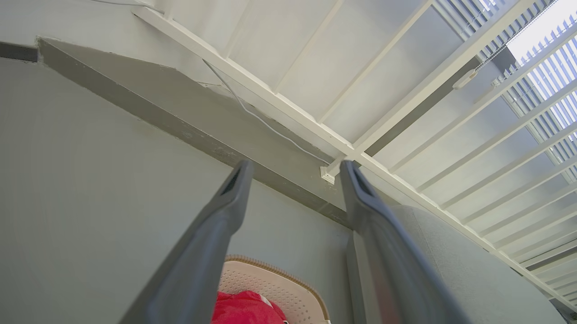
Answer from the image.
Relative to the camera, point (127, 205) sits at a depth of 49.5 cm.
From where the picture was taken, point (460, 103) is about 93.4 cm away.
Relative to the camera, point (121, 115) sits at a depth of 63.0 cm.
Point (292, 24) sits deeper in the scene than point (49, 132), by 33.3 cm.
The real-world distance between point (49, 132) and point (522, 169) is approximately 176.8 cm.
The z-distance from the camera to point (241, 249) is 59.0 cm.
Along the camera's viewing axis, point (522, 169) is 100.6 cm out.
